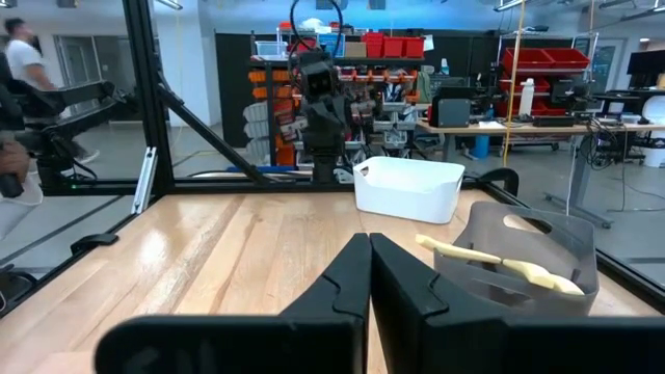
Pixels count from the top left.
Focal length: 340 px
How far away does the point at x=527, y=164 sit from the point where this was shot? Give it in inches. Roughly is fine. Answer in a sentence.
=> Looking through the camera, the point at x=527, y=164 is about 164 in away.
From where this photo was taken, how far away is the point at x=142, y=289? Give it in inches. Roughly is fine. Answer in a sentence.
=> In camera coordinates, the point at x=142, y=289 has a depth of 16 in.
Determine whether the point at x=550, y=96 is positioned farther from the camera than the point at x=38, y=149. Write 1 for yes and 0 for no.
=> 1
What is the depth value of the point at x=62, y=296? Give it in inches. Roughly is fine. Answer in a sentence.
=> In this image, the depth of the point at x=62, y=296 is roughly 16 in.
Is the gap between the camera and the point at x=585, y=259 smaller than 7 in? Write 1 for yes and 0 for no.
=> 0
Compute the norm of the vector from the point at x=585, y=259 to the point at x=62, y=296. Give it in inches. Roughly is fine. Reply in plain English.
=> Straight-line distance, the point at x=585, y=259 to the point at x=62, y=296: 24 in.
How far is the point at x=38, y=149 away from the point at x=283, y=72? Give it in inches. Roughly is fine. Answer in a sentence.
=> The direct distance between the point at x=38, y=149 and the point at x=283, y=72 works out to 83 in.
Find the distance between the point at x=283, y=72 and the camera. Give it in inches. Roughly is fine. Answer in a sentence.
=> The depth at the point at x=283, y=72 is 104 in.
